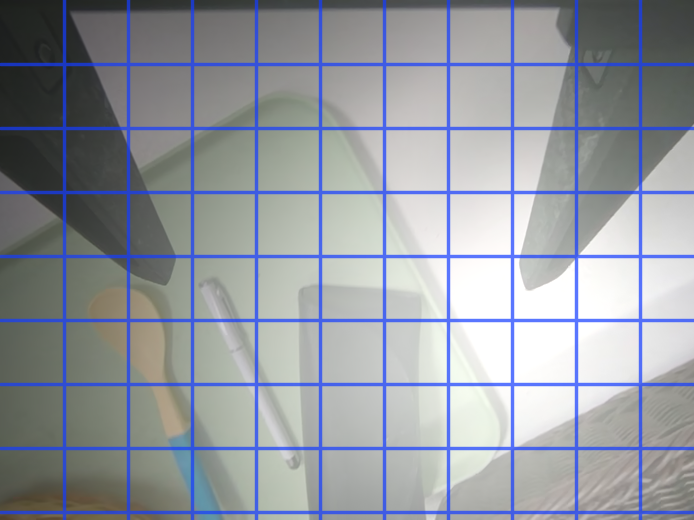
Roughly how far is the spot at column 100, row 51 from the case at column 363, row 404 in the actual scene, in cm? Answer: 25.4 cm
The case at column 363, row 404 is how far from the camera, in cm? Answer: 26.7 cm
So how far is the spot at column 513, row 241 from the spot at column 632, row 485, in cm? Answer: 14.4 cm
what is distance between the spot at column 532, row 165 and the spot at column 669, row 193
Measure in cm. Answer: 8.7 cm
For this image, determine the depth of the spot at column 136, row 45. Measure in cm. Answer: 27.9 cm
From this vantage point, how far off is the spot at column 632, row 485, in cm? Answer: 19.8 cm
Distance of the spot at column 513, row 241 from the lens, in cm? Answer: 28.2 cm
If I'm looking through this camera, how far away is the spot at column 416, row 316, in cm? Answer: 27.8 cm
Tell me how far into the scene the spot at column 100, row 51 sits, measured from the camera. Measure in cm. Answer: 28.1 cm
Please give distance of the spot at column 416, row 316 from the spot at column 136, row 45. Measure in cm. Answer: 22.6 cm
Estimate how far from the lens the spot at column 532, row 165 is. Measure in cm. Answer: 27.1 cm
